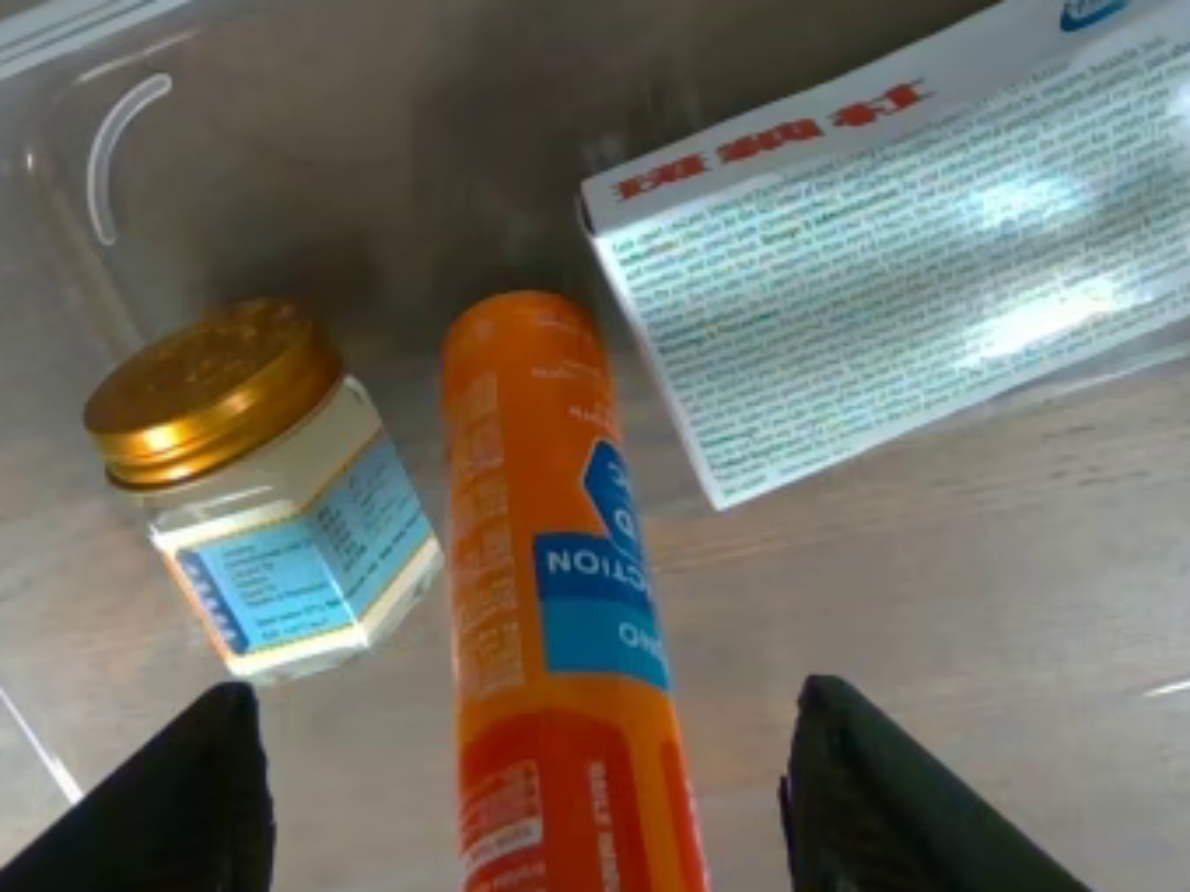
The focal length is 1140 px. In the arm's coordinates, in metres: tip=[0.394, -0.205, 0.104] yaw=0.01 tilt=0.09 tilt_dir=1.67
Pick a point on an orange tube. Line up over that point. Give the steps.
Orange tube: at (516, 372)
Going straight down, the gripper lands at: (537, 391)
Error right in the image ≈ -0.003 m
Error up in the image ≈ 0.001 m
Image right, in the arm's axes = (cos(yaw), sin(yaw)) = (cos(0.01), sin(0.01)) = (1.000, 0.010)
Image up, in the arm's axes = (-sin(yaw), cos(yaw)) = (-0.010, 1.000)
Move = error right × image right + error up × image up = -0.003 × (1.000, 0.010) + 0.001 × (-0.010, 1.000) = (-0.003, 0.001) m
Target = tip + move = (0.394, -0.205) + (-0.003, 0.001) = (0.391, -0.204) m
Length of the move = √((-0.003)² + 0.001²) = 0.003 m
Lined up before moving (within 0.02 m)? 0.003 < 0.02, so yes
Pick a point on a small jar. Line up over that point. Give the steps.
Small jar: at (229, 421)
Going straight down, the gripper lands at: (537, 391)
Error right in the image ≈ -0.044 m
Error up in the image ≈ -0.004 m
Image right, in the arm's axes = (cos(yaw), sin(yaw)) = (cos(0.01), sin(0.01)) = (1.000, 0.010)
Image up, in the arm's axes = (-sin(yaw), cos(yaw)) = (-0.010, 1.000)
Move = error right × image right + error up × image up = -0.044 × (1.000, 0.010) + (-0.004) × (-0.010, 1.000) = (-0.044, -0.004) m
Target = tip + move = (0.394, -0.205) + (-0.044, -0.004) = (0.350, -0.209) m
Length of the move = √((-0.044)² + (-0.004)²) = 0.044 m
Lined up before moving (within 0.02 m)? 0.044 ≥ 0.02, so no
